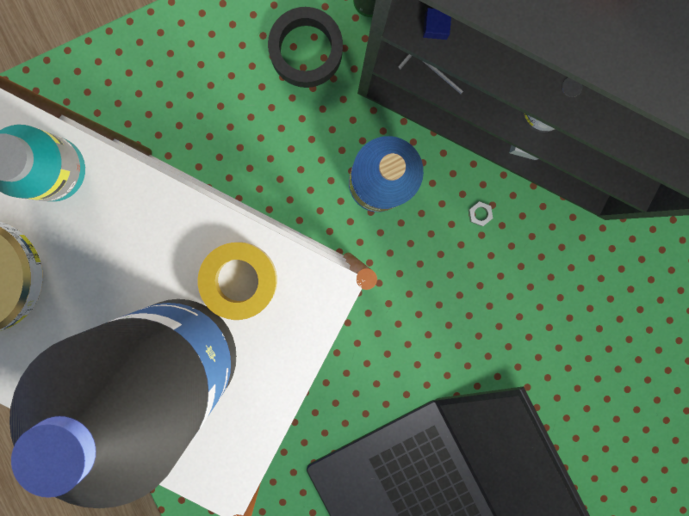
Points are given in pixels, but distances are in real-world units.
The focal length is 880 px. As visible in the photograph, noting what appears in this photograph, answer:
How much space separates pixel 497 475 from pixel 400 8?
0.695 m

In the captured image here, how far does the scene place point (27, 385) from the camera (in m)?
0.422

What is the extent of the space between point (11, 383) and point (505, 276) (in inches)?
32.73

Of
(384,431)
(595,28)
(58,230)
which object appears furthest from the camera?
(384,431)

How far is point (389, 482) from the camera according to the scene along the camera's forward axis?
1.323 meters

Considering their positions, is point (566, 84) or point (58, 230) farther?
point (566, 84)

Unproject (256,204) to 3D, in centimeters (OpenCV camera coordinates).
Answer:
(-13.2, -8.1, 132.2)

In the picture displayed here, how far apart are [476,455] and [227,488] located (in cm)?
69.1

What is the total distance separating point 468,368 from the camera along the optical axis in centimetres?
133.4

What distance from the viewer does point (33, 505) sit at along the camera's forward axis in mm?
2030

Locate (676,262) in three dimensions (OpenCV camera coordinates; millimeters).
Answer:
(503, 7, 1336)

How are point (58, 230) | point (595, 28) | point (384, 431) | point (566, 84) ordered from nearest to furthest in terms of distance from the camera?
point (58, 230) → point (595, 28) → point (566, 84) → point (384, 431)

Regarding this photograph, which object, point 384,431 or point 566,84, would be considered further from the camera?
point 384,431

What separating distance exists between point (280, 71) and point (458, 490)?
2.215 ft

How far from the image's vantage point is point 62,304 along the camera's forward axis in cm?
66.7

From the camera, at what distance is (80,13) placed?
200.4cm

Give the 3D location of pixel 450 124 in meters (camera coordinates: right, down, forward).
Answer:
(0.157, -0.199, 1.310)

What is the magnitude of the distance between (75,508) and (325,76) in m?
1.279

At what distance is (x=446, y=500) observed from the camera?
52.22 inches

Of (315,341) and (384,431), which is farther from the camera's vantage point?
(384,431)

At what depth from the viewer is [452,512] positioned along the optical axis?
1.327 m

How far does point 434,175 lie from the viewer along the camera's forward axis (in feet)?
4.350

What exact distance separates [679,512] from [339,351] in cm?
57.4
